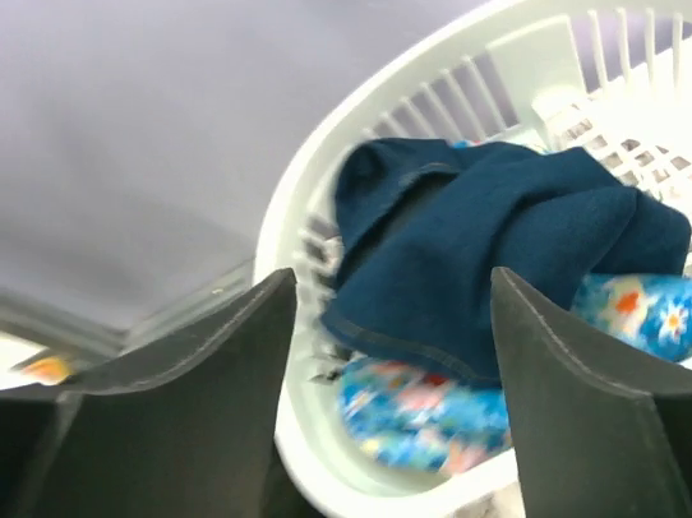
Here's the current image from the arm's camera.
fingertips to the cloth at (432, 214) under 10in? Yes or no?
yes
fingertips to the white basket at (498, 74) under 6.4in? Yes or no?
no
